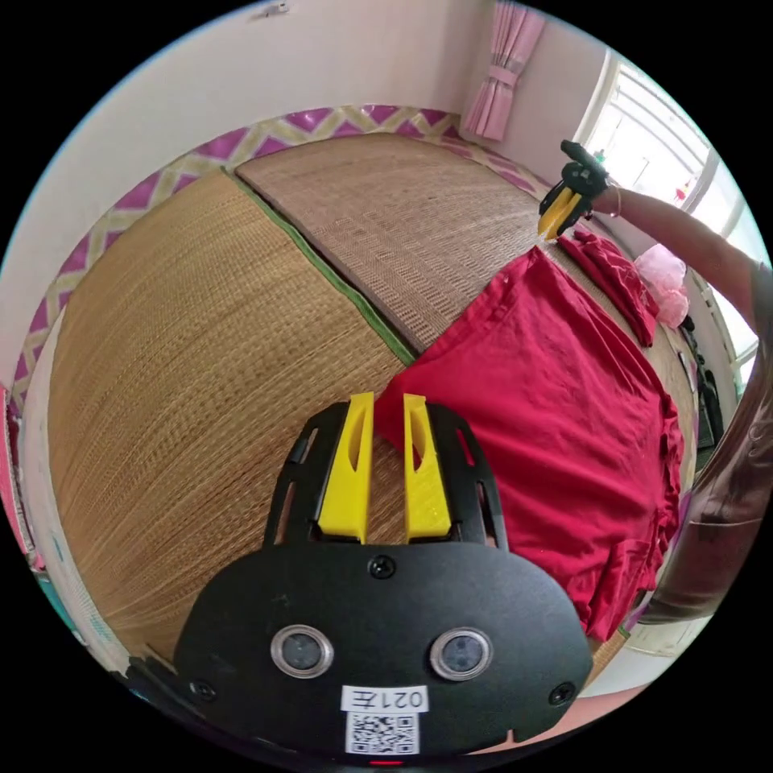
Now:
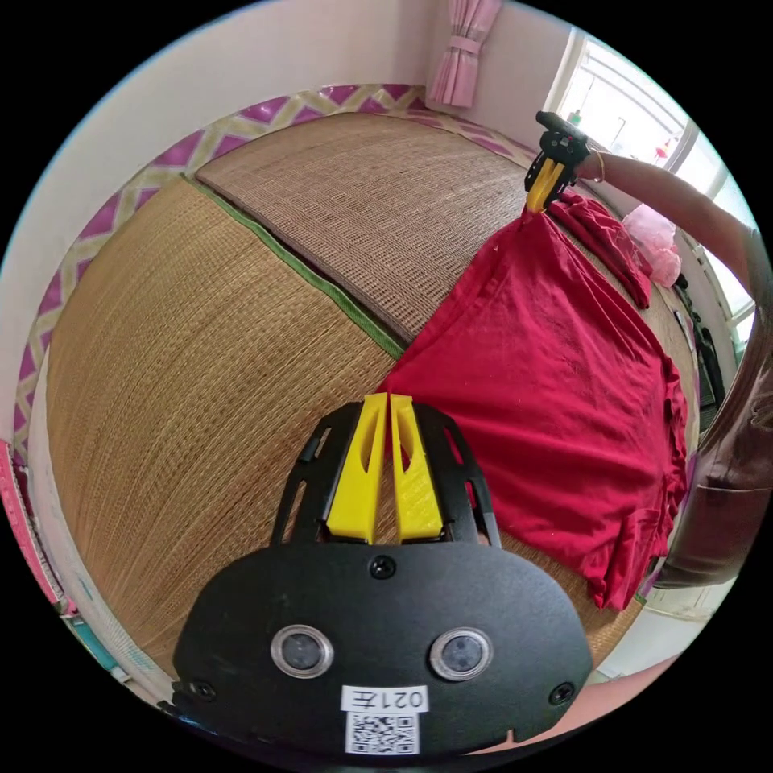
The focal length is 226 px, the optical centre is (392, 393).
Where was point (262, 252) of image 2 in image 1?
[294, 253]
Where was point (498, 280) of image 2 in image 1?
[507, 307]
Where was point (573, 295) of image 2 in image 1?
[578, 327]
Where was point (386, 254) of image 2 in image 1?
[408, 272]
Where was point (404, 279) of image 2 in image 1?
[422, 296]
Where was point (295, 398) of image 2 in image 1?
[309, 388]
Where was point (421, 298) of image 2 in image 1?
[436, 315]
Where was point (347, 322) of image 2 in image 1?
[366, 327]
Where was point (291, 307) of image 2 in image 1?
[316, 307]
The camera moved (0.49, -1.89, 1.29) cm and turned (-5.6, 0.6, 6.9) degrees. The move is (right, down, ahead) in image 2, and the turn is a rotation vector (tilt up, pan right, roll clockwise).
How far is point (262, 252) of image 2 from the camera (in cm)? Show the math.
In image 1: (294, 253)
Lens distortion: too large to triangulate
Depth by eye ~ 23.5 cm
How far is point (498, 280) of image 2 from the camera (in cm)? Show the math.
In image 1: (507, 307)
Lens distortion: too large to triangulate
Depth by eye ~ 24.9 cm
